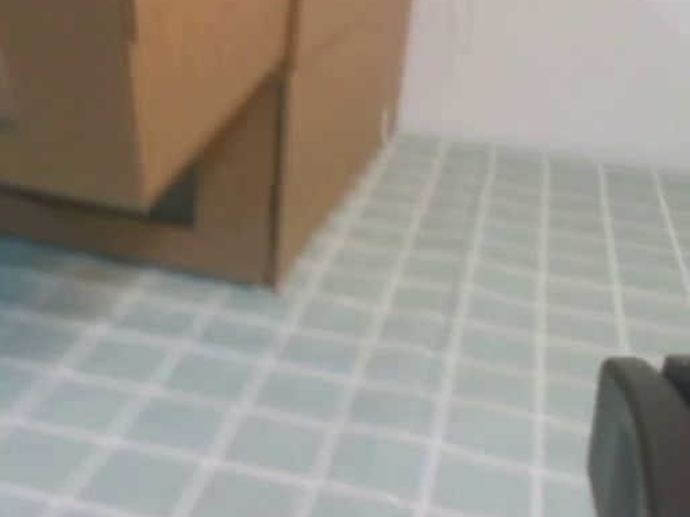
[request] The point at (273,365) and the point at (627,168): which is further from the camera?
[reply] point at (627,168)
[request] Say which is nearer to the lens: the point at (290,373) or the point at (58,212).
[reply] point at (290,373)
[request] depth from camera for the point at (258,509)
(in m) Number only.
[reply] 0.342
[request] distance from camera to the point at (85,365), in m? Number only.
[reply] 0.422
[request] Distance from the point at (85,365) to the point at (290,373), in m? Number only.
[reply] 0.105
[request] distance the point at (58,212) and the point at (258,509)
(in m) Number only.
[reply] 0.266
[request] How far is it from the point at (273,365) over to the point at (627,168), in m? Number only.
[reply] 0.457
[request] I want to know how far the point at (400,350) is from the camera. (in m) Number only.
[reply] 0.456
